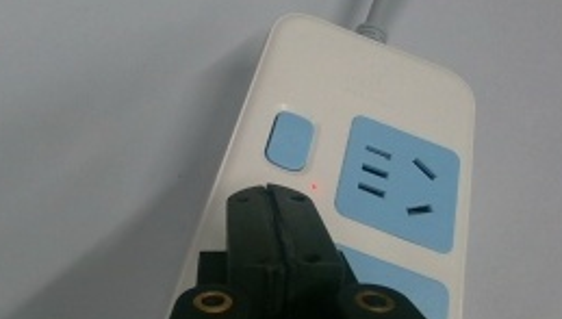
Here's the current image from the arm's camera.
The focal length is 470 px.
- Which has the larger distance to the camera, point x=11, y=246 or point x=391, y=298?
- Point x=11, y=246 is further.
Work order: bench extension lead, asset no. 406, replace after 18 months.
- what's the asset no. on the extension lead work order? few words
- Asset no. 406
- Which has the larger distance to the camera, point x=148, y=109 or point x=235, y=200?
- Point x=148, y=109.
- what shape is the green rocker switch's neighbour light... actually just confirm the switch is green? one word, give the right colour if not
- Blue
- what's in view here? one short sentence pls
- A white power strip with blue parts and a grey cord lies on a plain pale surface, with the black gripper in front.
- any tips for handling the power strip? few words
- Grip the casing, don't pull the cord.
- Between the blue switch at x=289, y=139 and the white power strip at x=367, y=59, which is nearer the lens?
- The blue switch is closer.
